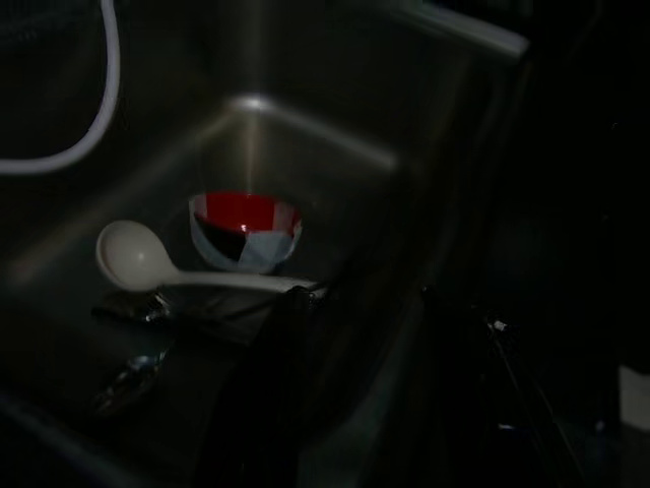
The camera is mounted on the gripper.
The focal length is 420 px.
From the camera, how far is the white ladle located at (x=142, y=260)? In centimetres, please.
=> 40.0 cm.
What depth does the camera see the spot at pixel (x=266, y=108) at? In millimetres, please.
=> 587 mm.
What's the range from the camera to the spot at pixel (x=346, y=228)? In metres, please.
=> 0.504 m.
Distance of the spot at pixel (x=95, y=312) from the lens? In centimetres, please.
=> 37.2 cm.
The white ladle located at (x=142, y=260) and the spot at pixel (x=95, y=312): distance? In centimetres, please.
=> 6.2 cm.
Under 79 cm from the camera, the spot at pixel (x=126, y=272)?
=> Yes.
